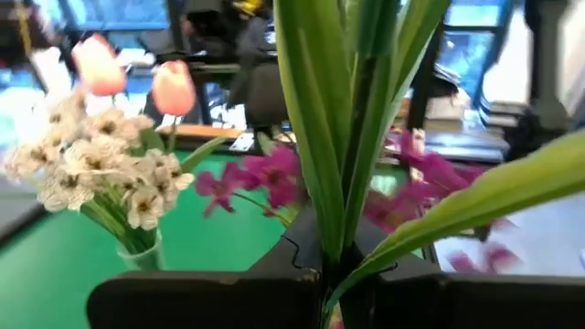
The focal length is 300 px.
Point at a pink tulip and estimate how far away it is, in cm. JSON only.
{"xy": [174, 90], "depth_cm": 25.5}
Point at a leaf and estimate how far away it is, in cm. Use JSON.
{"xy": [543, 177], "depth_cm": 5.6}
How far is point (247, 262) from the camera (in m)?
0.489
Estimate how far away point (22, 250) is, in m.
0.519
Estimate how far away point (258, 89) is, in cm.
36.9
